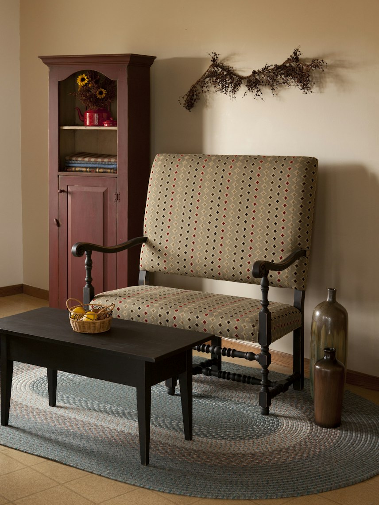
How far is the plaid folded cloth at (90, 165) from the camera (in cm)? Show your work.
Edge pixels: (65, 163), (116, 165)
Physical size ≈ 35.6 cm
Size in pixels = √((116 - 65)² + (165 - 163)²) = 51 px
Focal length ≈ 670 px
Distance from the camera = focal length × physical size / size in pixels = 670 × 35.6 / 51 = 467.7 cm
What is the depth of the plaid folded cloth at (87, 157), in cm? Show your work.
Edge pixels: (65, 157), (117, 159)
Physical size ≈ 35.5 cm
Size in pixels = √((117 - 65)² + (159 - 157)²) = 52 px
Distance from the camera = focal length × physical size / size in pixels = 670 × 35.5 / 52 = 457.4 cm
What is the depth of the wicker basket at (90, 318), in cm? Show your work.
Edge pixels: (66, 306), (114, 306)
Physical size ≈ 21.1 cm
Size in pixels = 114 - 66 = 48 px
Distance from the camera = focal length × physical size / size in pixels = 670 × 21.1 / 48 = 294.5 cm
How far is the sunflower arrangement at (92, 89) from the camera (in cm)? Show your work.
Edge pixels: (73, 93), (116, 93)
Physical size ≈ 29.2 cm
Size in pixels = 116 - 73 = 43 px
Distance from the camera = focal length × physical size / size in pixels = 670 × 29.2 / 43 = 455.0 cm
